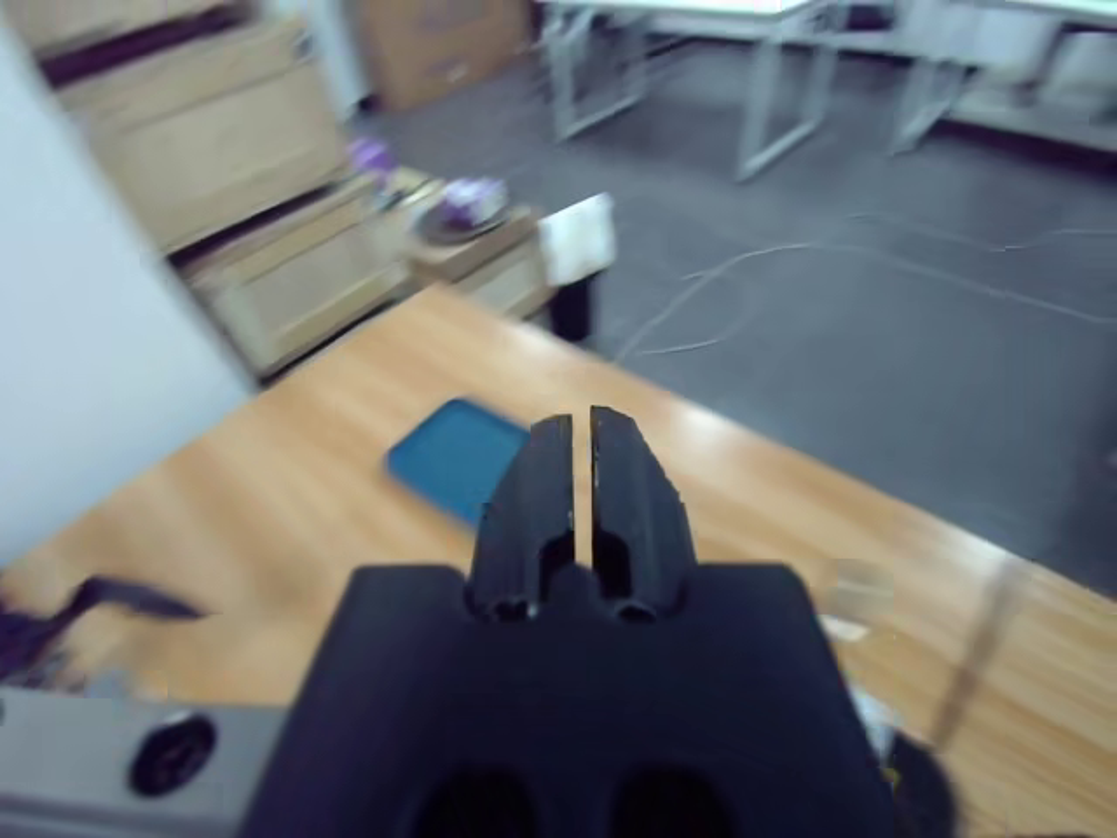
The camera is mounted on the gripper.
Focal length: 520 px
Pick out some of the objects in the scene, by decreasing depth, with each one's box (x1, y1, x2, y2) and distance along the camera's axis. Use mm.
- cardboard box: [347, 0, 531, 110]; 3789 mm
- white table: [894, 0, 1117, 152]; 2744 mm
- black trash bin: [548, 271, 604, 342]; 1890 mm
- cardboard box: [410, 208, 553, 318]; 1413 mm
- wooden crate: [182, 178, 412, 375]; 1025 mm
- wooden crate: [58, 19, 349, 253]; 796 mm
- blue tray: [386, 398, 529, 529]; 709 mm

